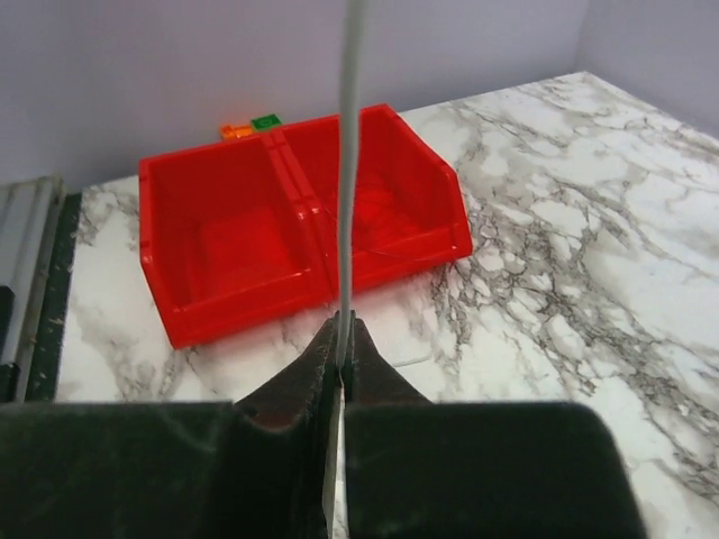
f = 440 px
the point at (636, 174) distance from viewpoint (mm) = 467
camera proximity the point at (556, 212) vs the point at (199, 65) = point at (556, 212)
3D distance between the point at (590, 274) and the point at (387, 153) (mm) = 221
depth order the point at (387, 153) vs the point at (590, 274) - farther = point at (387, 153)
